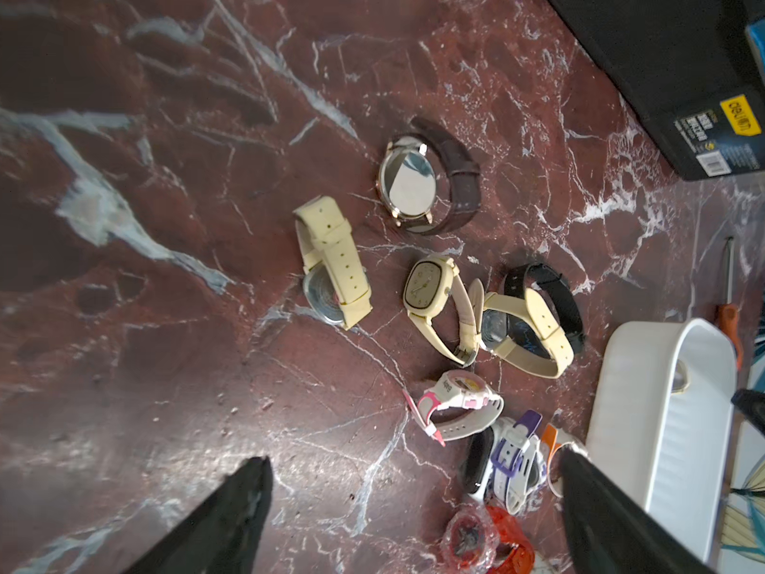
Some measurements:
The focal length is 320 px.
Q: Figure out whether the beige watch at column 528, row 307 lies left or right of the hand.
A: right
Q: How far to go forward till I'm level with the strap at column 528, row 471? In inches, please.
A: 3.7 inches
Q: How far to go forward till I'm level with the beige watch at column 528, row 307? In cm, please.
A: 10.4 centimetres
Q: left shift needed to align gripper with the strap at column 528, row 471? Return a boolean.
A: false
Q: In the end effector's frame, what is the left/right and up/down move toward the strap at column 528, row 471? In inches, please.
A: 3.4 inches right / 5.4 inches down
